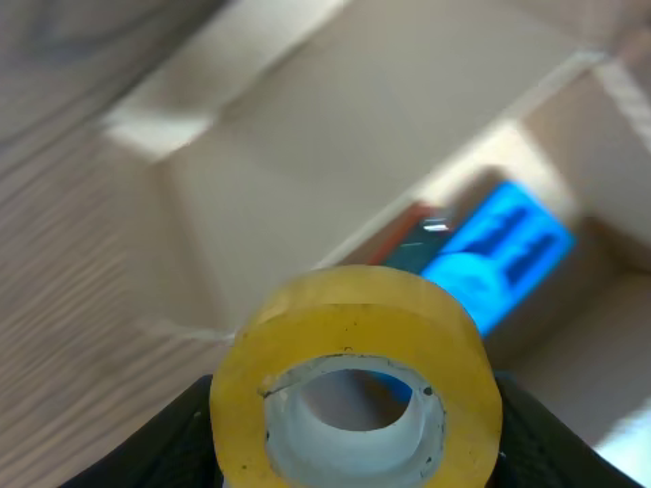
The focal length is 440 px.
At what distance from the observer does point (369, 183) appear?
0.189 m

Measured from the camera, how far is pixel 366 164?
19.4 centimetres

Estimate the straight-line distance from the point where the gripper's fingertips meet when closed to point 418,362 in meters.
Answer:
0.027

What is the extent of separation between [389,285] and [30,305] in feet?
0.979

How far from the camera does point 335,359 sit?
0.077m

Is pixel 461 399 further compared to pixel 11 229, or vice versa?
pixel 11 229

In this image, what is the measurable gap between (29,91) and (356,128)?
0.215 meters

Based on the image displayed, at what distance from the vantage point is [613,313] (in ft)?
0.815

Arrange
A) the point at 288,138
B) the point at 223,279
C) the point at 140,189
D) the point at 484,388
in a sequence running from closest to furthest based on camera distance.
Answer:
the point at 484,388 → the point at 223,279 → the point at 288,138 → the point at 140,189

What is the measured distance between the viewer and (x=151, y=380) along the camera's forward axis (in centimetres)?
29.8

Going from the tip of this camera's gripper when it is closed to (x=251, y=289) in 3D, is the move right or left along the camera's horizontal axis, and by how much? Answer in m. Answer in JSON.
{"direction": "left", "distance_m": 0.035}

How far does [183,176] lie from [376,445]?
0.203 meters

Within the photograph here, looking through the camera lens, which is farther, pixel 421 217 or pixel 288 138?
pixel 421 217

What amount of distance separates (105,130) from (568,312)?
31.7 centimetres

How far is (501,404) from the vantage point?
0.076 meters

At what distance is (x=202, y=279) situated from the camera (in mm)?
205

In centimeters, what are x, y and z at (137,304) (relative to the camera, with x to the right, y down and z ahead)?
(-12.2, 3.9, 29.3)

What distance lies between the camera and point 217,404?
8.1 centimetres

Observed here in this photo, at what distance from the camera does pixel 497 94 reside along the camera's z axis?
178 millimetres

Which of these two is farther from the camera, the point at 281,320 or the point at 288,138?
the point at 288,138

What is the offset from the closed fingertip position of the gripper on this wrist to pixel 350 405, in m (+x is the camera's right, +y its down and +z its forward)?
(0.013, 0.073, 0.195)

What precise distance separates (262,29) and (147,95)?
0.236 feet

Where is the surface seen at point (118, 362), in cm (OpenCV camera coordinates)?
(-13.7, 7.9, 29.8)

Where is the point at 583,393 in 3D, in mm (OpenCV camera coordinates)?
(131, 76, 215)

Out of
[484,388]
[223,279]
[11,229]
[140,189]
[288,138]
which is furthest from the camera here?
[11,229]

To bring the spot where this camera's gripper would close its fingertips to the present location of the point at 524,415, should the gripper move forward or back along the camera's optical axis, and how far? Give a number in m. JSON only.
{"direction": "back", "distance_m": 0.023}

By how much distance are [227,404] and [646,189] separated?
208 millimetres
